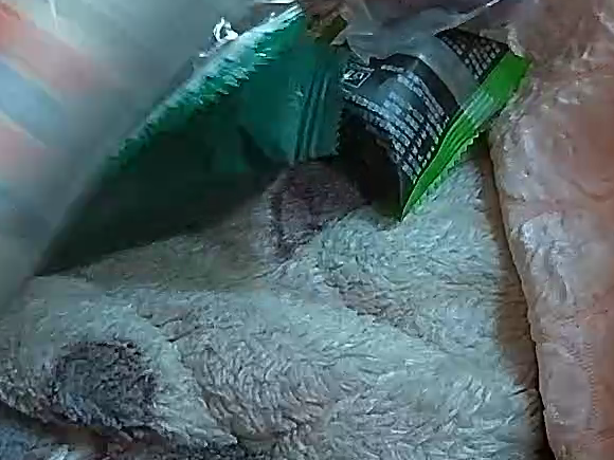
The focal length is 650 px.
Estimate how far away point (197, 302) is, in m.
0.137
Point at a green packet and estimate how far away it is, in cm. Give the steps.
Location: (418, 110)
Endpoints: (363, 60), (470, 147)
Size in pixels = sqrt((470 - 363)**2 + (147 - 60)**2) = 138 px
Physical size ~ 3.4 cm
Depth = focal length * physical size / size in pixels = 650 * 3.4 / 138 = 16.0 cm
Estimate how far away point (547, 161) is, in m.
0.148
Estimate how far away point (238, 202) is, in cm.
15.9
